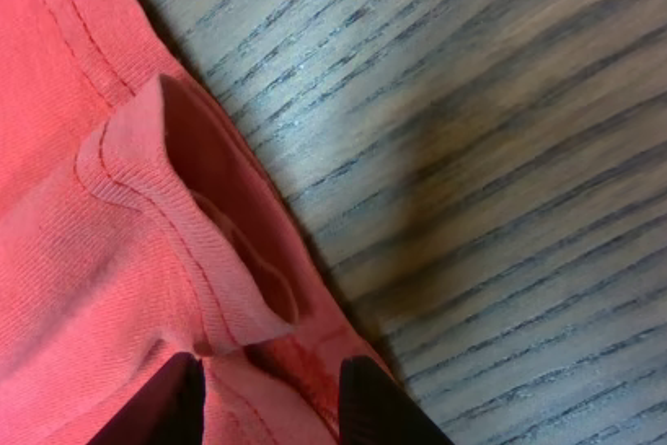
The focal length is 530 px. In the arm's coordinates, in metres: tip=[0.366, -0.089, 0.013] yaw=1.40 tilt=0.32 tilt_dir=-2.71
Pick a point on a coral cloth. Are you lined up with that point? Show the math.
Coral cloth: pixel (25, 233)
Spot straight below the gripper: (284, 340)
Gap right in the image ≈ -0.050 m
Gap up in the image ≈ 0.024 m
Image right, in the arm's axes = (cos(yaw), sin(yaw)) = (cos(1.40), sin(1.40)) = (0.170, 0.985)
Image up, in the arm's axes = (-sin(yaw), cos(yaw)) = (-0.985, 0.170)
Move = gap right × image right + gap up × image up = -0.050 × (0.170, 0.985) + 0.024 × (-0.985, 0.170) = (-0.032, -0.045) m
Goal = tip + move = (0.366, -0.089) + (-0.032, -0.045) = (0.334, -0.134) m
Length of the move = √((-0.032)² + (-0.045)²) = 0.055 m
Lined up (within 0.02 m)? 0.055 ≥ 0.02, so no
